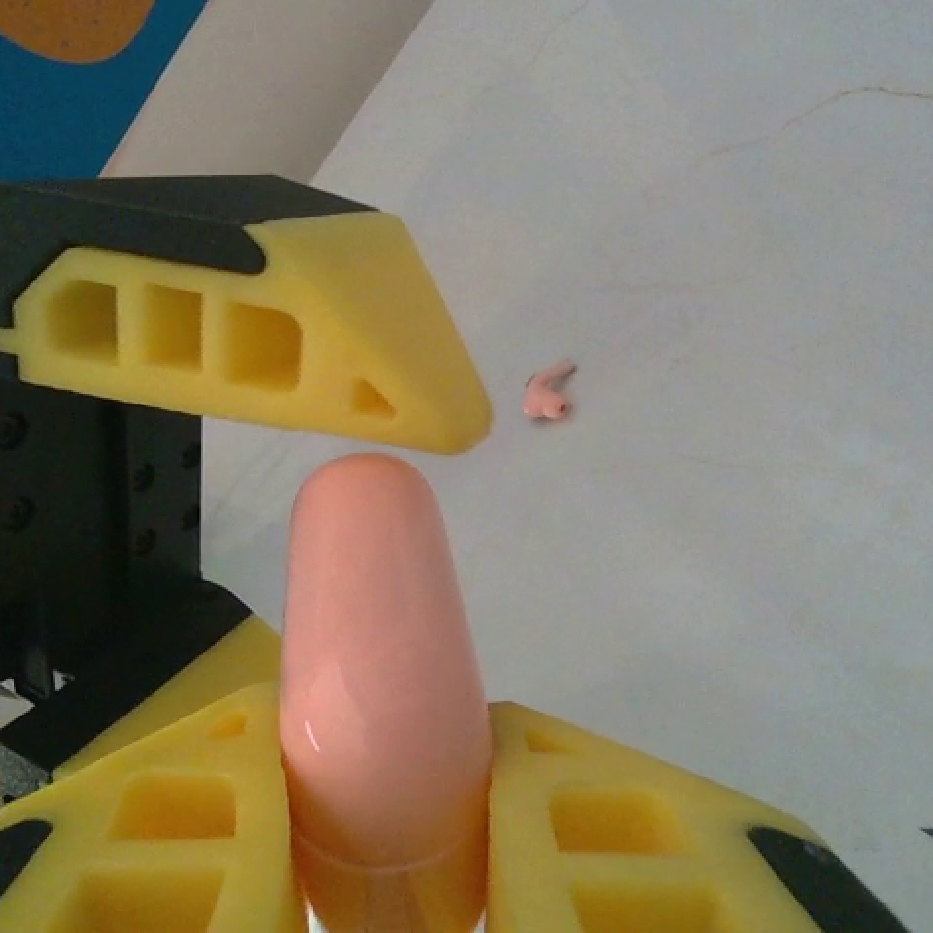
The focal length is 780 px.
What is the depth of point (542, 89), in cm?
46.7
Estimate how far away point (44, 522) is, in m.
0.14
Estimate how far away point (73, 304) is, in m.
0.10
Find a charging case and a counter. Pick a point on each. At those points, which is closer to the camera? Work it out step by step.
Charging case: at (369, 619), depth ≈ 7.5 cm
Counter: at (786, 284), depth ≈ 30.1 cm
Comparison: 7.5 < 30.1
Closer to the camera: charging case
